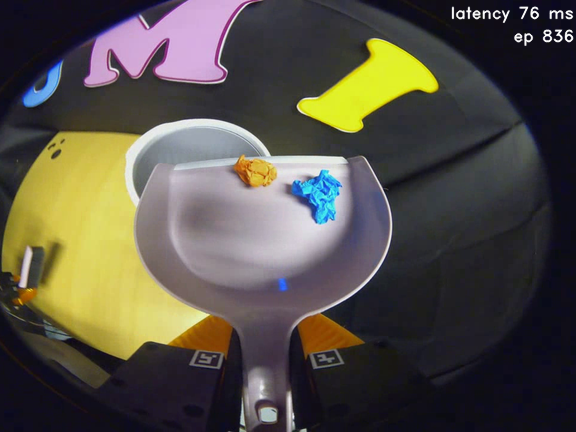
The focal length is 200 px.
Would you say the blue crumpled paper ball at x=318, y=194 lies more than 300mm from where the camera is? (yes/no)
No.
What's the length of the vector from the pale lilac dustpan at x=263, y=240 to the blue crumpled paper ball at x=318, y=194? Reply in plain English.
70mm
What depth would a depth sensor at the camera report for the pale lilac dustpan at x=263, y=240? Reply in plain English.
That's 170mm.
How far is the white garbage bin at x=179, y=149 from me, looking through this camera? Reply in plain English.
About 308mm.
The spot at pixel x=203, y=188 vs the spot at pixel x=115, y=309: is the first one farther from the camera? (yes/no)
No.
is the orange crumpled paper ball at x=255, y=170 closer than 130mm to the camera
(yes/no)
No.
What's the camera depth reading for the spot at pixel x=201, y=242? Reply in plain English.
It's about 163mm away.
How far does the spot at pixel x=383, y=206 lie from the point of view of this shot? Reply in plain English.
About 153mm.
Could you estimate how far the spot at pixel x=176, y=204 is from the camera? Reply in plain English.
Approximately 171mm.
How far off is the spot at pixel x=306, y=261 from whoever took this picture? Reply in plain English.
166mm or so.
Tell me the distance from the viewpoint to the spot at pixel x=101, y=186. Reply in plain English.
The spot at pixel x=101, y=186 sits about 341mm away.
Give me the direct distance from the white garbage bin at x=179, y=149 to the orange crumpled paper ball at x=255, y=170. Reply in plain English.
roughly 241mm
